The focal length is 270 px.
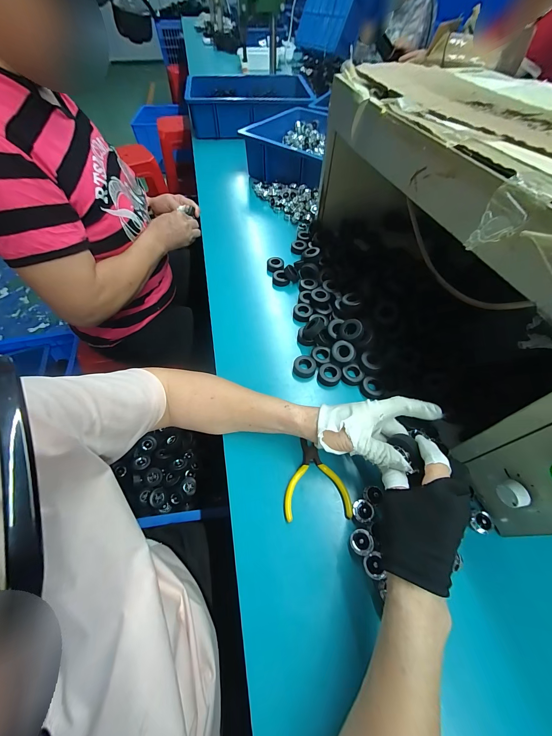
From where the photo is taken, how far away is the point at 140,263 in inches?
20.62

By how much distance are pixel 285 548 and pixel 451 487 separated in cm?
19.6

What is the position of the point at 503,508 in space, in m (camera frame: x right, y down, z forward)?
(0.276, 0.170, 0.325)

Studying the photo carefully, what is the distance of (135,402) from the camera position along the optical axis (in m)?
0.308

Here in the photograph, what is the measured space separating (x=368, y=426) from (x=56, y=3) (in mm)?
674

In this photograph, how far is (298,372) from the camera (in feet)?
1.435

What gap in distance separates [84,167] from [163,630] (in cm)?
65.3

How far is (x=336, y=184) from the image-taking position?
0.576m

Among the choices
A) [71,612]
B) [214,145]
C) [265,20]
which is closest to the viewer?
[71,612]

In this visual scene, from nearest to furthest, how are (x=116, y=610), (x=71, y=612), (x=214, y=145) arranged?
(x=71, y=612)
(x=116, y=610)
(x=214, y=145)

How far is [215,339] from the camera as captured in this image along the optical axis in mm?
496

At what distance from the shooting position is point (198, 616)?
32.9 cm

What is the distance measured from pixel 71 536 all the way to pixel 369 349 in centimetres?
43.0

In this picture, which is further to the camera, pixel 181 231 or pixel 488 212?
pixel 181 231

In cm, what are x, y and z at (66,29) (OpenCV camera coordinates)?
(-30.1, -48.6, 38.5)

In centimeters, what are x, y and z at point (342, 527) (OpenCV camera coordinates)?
(8.0, 19.1, 32.1)

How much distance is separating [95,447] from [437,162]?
468 mm

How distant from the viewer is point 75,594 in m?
0.217

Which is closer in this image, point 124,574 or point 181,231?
point 124,574

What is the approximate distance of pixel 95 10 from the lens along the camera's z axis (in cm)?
36.9

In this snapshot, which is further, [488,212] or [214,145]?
[214,145]

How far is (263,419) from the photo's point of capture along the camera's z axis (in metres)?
0.344

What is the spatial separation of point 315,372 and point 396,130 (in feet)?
1.119
